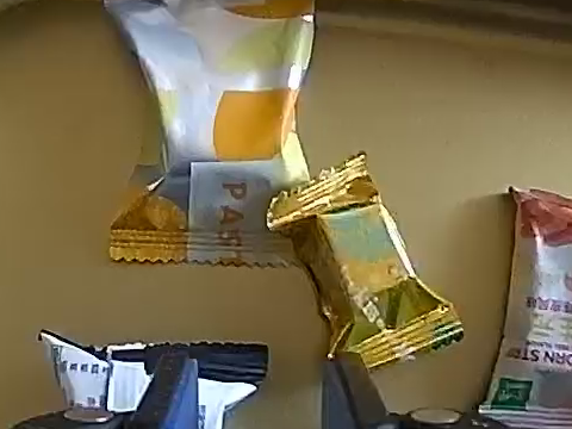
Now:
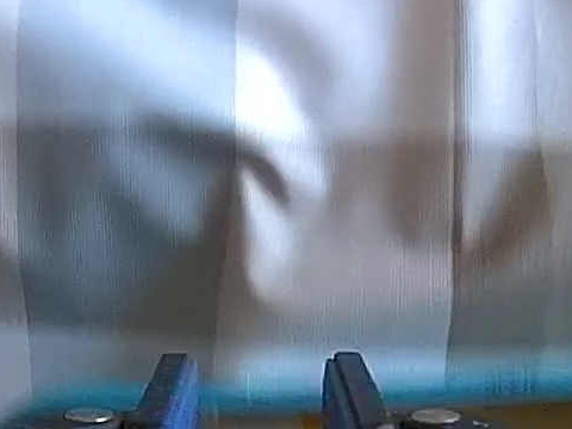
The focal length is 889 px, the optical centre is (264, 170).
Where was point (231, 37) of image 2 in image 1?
out of view
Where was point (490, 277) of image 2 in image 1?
out of view
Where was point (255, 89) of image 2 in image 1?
out of view
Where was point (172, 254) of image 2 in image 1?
out of view
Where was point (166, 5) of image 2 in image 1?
out of view
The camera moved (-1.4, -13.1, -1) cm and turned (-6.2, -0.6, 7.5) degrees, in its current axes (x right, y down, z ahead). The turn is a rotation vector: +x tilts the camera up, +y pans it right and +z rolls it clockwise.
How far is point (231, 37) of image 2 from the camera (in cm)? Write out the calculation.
Match in image 1: out of view, so can't triangulate
Estimated depth ≈ 25.2 cm
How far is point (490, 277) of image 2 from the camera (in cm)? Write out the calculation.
Match in image 1: out of view, so can't triangulate
Estimated depth ≈ 23.5 cm
